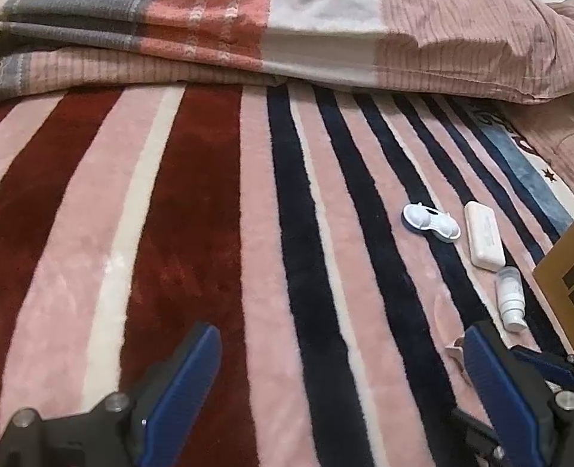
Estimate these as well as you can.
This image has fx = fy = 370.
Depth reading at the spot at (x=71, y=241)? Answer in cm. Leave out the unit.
23.3
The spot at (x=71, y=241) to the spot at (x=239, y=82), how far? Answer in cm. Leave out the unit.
31.1
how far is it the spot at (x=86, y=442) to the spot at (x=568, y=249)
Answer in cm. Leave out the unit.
37.6
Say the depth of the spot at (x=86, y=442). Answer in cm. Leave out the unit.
6.0
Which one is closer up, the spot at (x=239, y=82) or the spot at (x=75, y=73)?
spot at (x=75, y=73)
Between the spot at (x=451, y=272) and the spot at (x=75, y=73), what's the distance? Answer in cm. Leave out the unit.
46.3
